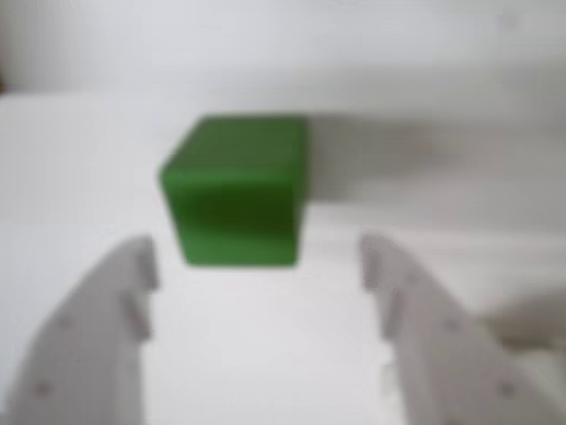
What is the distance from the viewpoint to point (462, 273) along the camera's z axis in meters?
0.22

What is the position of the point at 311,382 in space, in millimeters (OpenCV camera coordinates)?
(8, 47, 259)

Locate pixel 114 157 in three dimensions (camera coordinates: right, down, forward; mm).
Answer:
(-40, -13, 223)

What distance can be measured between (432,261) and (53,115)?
0.09 m

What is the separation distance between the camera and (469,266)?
214 mm

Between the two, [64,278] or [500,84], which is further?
[64,278]

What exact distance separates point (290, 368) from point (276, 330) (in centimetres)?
1.6

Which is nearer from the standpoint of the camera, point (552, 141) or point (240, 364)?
point (552, 141)

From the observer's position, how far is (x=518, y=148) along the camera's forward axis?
0.19 meters

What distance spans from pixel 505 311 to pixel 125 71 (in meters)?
0.10

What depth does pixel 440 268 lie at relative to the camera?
21.7 cm

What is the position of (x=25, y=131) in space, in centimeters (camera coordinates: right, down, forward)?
(-6.1, -1.9, 22.6)

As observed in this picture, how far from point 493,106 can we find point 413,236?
0.04m

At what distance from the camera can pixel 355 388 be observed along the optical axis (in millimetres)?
255

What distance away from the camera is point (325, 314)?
238 millimetres

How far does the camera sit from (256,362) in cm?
25.9

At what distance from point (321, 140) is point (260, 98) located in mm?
16

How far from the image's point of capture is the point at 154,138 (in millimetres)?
216

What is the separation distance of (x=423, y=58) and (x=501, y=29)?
1.6 cm

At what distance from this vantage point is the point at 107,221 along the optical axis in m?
0.24
